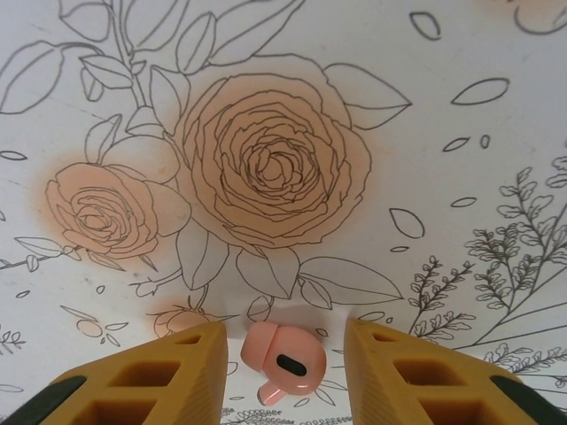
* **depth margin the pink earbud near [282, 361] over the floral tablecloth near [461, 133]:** 2.3 cm
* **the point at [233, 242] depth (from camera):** 8.0 cm
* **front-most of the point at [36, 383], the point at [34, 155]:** the point at [34, 155]
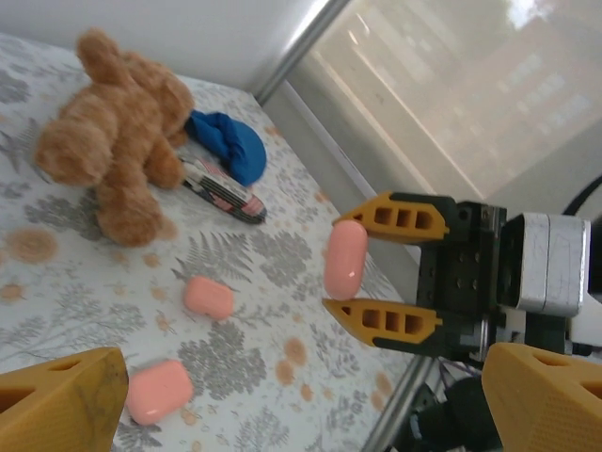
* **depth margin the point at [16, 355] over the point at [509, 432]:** 20.7 cm
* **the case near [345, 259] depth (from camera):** 19.4 cm
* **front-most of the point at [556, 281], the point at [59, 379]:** the point at [59, 379]
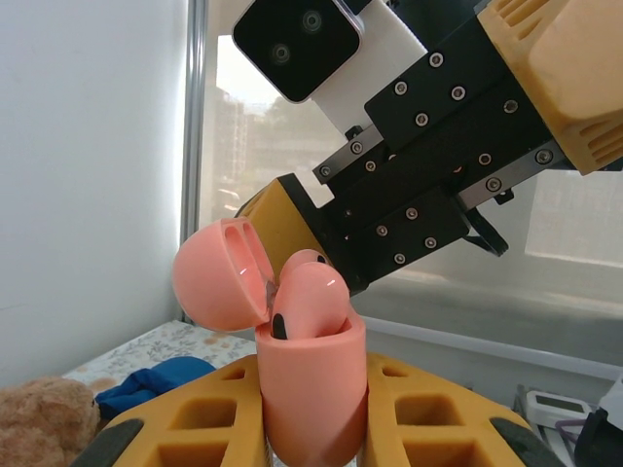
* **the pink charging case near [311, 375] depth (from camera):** 6.5 cm
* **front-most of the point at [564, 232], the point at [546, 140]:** the point at [546, 140]
